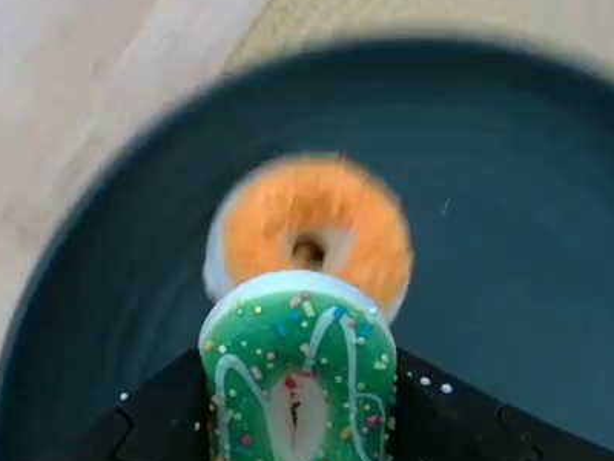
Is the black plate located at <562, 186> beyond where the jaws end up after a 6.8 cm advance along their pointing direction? nope
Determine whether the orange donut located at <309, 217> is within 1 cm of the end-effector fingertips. nope
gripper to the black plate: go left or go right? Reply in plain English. The answer is right.
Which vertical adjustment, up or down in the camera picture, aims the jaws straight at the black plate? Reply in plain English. Up, as the camera sees it.
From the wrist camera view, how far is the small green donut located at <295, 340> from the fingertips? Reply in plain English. The small green donut located at <295, 340> is 2.5 cm away.
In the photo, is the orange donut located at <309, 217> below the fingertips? Nope.
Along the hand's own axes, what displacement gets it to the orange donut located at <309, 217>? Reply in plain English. The fingertips will meet the orange donut located at <309, 217> after a gripper-frame move of 0.6 cm right, 2.7 cm up and 1.9 cm forward.
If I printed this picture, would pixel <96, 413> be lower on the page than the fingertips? Yep.
